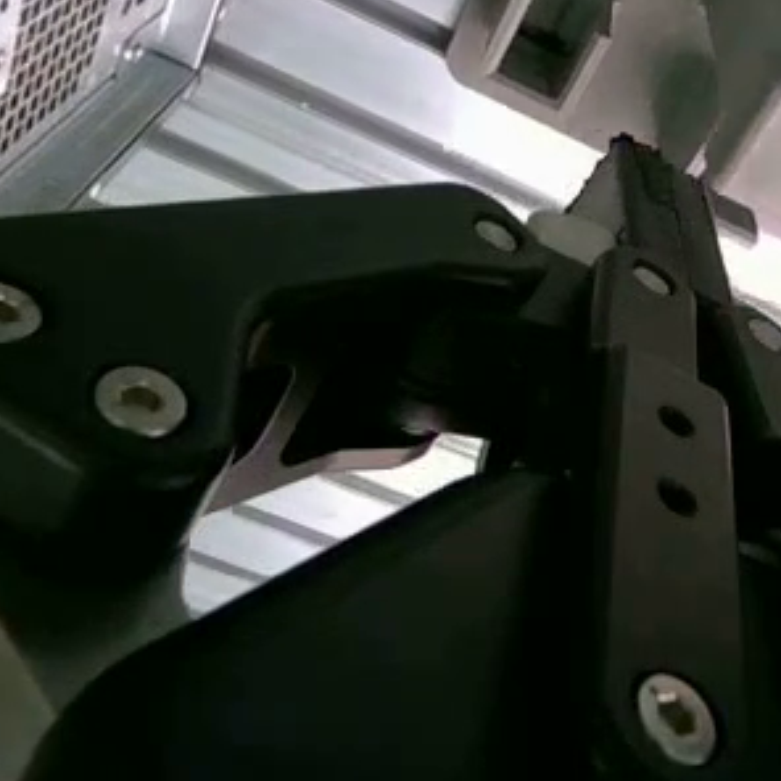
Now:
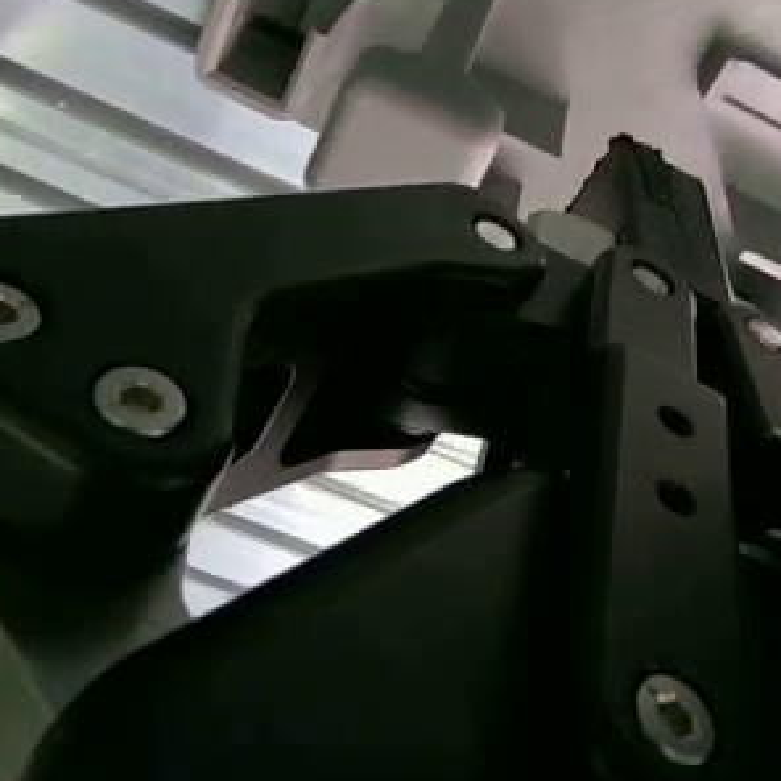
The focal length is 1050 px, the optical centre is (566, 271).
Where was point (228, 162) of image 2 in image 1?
[462, 161]
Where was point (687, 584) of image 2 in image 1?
on the gripper
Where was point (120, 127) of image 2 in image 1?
[359, 127]
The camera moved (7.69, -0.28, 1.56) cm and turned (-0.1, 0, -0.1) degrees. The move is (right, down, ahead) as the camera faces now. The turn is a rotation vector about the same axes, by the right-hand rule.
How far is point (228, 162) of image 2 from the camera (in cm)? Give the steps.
In image 1: (462, 161)
Lens distortion: small
Corrected for the turn = (462, 161) rotated by (0.1, 0, 0.1) degrees = (462, 159)
Parallax in x = 462 - 228 = 234 px
Pixels from centre = 462 - 566 = -104 px
Depth = (focal length * move right - pixels from centre * move ahead) / parallax = (1050 * 7.69 - (-104) * 1.56) / 234 = (8074.5 - (-162.24)) / 234 = 8236.74 / 234 = 35.2 cm
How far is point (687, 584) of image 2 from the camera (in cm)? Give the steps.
In image 1: it moves with the camera, so can't triangulate
Depth: about 7.7 cm
